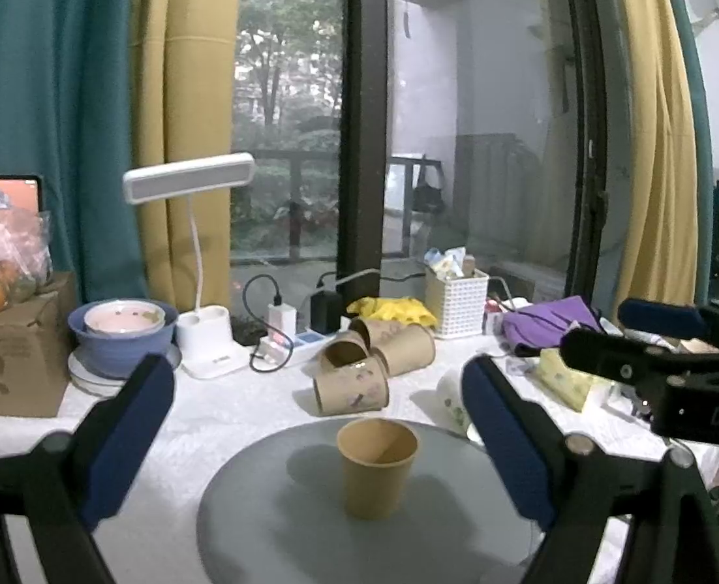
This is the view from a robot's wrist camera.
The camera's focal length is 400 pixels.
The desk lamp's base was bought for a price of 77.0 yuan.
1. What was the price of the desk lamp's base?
The desk lamp's base cost 77.0 yuan.
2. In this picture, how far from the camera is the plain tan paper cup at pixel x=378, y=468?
The depth is 29.4 centimeters.
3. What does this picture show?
A cluttered white table by a window, with paper cups, a desk lamp, bowls and a round grey mat, seen between black and blue gripper parts.
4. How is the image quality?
Slightly soft and grainy
